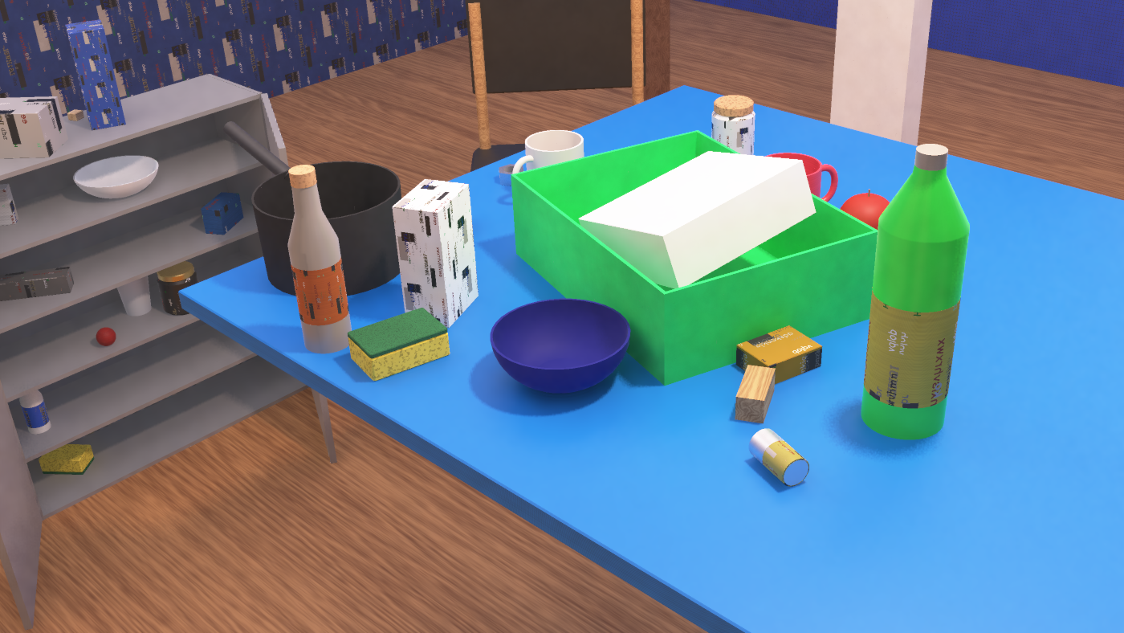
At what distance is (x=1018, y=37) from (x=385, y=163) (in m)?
2.50

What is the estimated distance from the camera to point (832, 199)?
1.84 metres

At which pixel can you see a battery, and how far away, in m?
(779,457), 1.236 m

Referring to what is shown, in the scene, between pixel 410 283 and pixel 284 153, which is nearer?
pixel 410 283

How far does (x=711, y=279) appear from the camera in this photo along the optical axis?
137.9cm

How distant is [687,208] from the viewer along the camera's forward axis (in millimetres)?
1472

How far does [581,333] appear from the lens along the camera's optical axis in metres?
1.48

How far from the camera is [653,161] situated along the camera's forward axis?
1.76 metres

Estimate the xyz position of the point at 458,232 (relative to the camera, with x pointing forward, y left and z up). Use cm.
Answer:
(153.7, 12.9, 10.5)

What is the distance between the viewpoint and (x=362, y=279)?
5.368 feet

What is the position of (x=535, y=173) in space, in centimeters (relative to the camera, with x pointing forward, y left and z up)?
(168.0, 3.6, 19.6)

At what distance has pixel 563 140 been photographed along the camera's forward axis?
1.90 metres

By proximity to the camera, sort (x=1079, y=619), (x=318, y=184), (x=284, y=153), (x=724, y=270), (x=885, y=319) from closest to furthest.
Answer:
1. (x=1079, y=619)
2. (x=885, y=319)
3. (x=724, y=270)
4. (x=318, y=184)
5. (x=284, y=153)

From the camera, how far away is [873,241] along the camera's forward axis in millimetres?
1471

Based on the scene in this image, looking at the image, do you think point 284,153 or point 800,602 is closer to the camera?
point 800,602

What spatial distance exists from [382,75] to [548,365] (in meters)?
3.80

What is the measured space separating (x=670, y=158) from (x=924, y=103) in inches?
118.11

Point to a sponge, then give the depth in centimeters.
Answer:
(398, 344), 144.7 centimeters

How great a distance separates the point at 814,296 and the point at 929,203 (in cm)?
29.6
